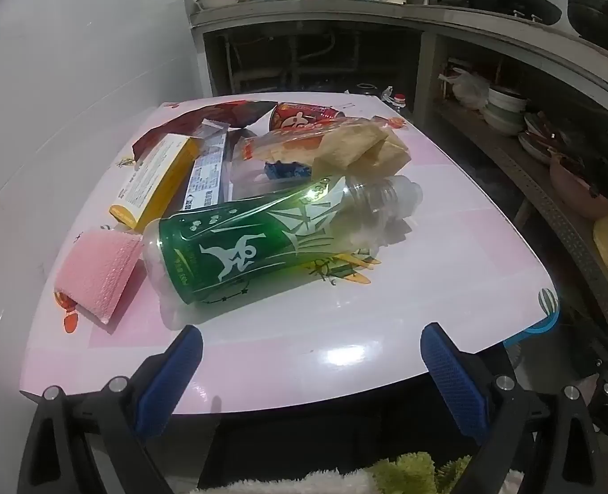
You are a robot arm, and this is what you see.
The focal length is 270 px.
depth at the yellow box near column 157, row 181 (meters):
0.232
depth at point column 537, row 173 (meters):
0.535
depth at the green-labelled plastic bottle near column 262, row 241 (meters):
0.169
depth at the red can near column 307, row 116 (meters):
0.319
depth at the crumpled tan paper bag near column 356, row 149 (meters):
0.186
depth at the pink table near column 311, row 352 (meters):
0.172
